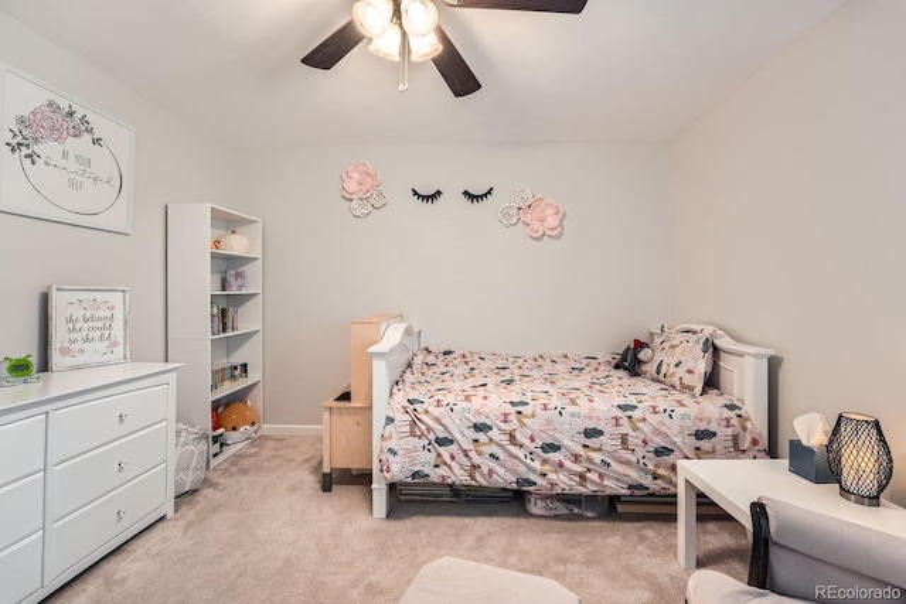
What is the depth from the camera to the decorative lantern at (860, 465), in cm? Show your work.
Opposite edges: (860, 413), (860, 504)
Real span parallel to the image plane ≈ 29.3 cm
Span in the image = 504 - 413 = 91 px
Focal length ≈ 380 px
Distance = focal length × real span / span in the image = 380 × 29.3 / 91 = 122.4 cm
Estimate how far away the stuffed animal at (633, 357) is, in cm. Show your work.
Opposite edges: (646, 342), (624, 371)
Real span parallel to the image plane ≈ 24.6 cm
Span in the image = √((646 - 624)² + (371 - 342)²) = 36 px
Distance = focal length × real span / span in the image = 380 × 24.6 / 36 = 259.7 cm
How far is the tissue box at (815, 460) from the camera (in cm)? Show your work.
Opposite edges: (789, 440), (835, 482)
Real span parallel to the image plane ≈ 22.8 cm
Span in the image = √((835 - 789)² + (482 - 440)²) = 62 px
Distance = focal length × real span / span in the image = 380 × 22.8 / 62 = 139.7 cm
